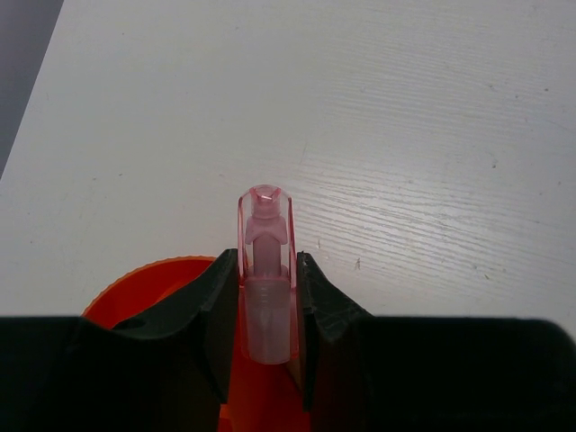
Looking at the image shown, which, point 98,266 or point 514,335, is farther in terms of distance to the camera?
point 98,266

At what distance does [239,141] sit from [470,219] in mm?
181

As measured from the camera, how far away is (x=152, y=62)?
308mm

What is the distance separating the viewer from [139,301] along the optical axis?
0.616 feet

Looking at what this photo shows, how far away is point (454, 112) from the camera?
0.851 ft

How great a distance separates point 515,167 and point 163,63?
0.292 metres

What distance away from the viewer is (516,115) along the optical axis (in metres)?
0.252

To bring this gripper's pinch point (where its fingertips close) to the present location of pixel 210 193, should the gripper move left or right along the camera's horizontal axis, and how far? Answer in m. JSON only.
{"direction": "left", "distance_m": 0.051}

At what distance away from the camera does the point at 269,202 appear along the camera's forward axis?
0.137 m

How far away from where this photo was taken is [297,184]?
0.271 meters

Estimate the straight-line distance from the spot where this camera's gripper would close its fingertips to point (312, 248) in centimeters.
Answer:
11.7

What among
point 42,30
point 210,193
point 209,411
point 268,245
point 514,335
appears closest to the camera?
point 514,335

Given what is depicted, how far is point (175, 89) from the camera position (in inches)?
11.82

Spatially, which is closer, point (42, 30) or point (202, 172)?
point (202, 172)

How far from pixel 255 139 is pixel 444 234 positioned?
0.159m

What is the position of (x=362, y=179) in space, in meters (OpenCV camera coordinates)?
(0.060, -0.030, 0.263)

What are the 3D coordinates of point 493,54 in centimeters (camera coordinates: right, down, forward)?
(15.8, -12.3, 26.0)

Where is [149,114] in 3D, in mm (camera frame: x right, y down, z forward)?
(-112, -90, 301)

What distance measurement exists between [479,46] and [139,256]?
30.8 cm

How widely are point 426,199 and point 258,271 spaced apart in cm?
16.2

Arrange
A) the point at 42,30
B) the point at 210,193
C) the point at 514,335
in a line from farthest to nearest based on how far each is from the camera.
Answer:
the point at 42,30 > the point at 210,193 > the point at 514,335

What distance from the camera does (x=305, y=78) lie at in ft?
0.925

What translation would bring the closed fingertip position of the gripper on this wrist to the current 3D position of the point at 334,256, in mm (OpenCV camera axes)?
(44, 11, 110)

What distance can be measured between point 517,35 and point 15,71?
439 mm

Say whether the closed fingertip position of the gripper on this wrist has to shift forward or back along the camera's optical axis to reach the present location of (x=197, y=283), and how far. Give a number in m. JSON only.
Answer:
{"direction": "back", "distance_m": 0.044}

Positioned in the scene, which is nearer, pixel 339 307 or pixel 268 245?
pixel 339 307

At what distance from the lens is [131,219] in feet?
0.950
